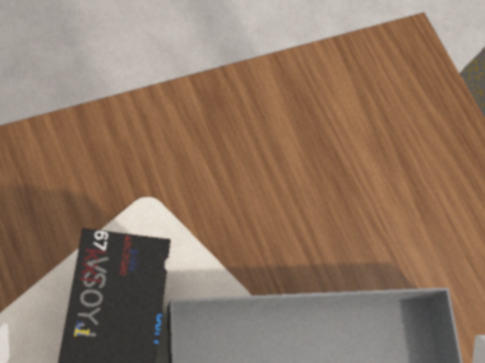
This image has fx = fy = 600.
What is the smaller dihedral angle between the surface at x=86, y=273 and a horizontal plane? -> about 0 deg
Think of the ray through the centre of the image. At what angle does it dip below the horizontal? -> about 66 deg
